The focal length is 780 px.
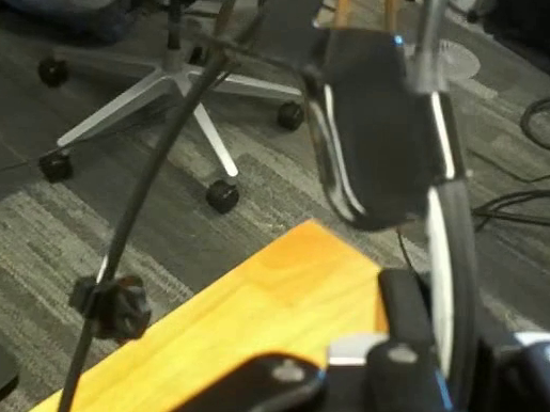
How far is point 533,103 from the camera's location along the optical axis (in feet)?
8.133

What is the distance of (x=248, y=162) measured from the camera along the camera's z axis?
6.734ft

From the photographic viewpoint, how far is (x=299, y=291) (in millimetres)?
720

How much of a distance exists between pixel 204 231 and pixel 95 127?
1.332 feet

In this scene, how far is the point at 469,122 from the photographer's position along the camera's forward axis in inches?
92.97

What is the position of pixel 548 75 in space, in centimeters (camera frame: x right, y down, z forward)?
(90.7, -43.3, 260.7)

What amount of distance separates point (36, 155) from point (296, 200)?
65.1 cm

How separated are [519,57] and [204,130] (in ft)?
4.140

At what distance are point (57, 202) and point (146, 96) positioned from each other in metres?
0.374

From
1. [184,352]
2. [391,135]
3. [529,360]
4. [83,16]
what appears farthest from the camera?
[83,16]

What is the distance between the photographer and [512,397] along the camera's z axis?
0.394 feet

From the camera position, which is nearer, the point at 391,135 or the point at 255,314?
the point at 391,135

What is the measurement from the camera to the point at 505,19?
2.639 metres

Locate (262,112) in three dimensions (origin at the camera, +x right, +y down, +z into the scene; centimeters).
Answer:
(-3.5, -26.2, 222.7)

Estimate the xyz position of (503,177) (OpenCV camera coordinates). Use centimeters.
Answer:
(64.1, -7.8, 219.0)

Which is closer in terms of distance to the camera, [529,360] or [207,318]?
[529,360]

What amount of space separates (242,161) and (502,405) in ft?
6.352

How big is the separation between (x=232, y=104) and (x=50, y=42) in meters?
0.574

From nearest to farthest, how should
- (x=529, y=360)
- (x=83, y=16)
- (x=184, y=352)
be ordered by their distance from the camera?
(x=529, y=360) < (x=184, y=352) < (x=83, y=16)

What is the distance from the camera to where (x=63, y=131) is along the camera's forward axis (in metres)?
2.043

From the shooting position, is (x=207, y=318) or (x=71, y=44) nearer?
(x=207, y=318)

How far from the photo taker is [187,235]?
5.971 ft

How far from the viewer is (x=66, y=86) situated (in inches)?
86.02
